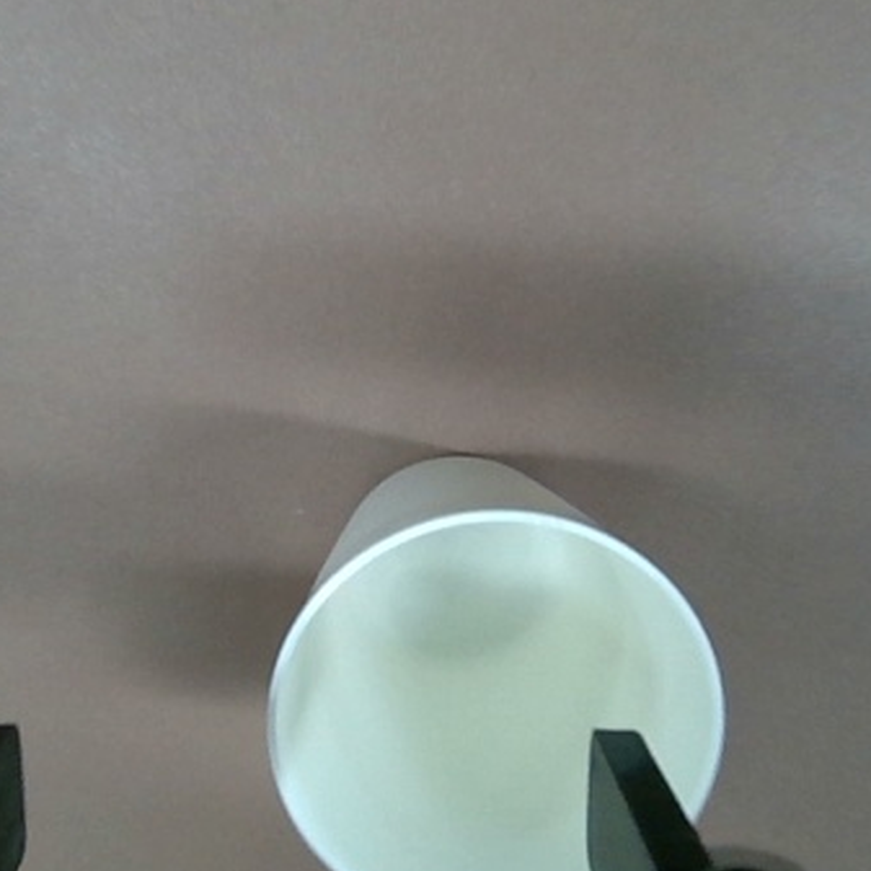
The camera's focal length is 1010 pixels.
Q: Distance of the cup from the gripper fingertips? Use a full sentence.
A: The distance from the fingertips to the cup is 94 millimeters.
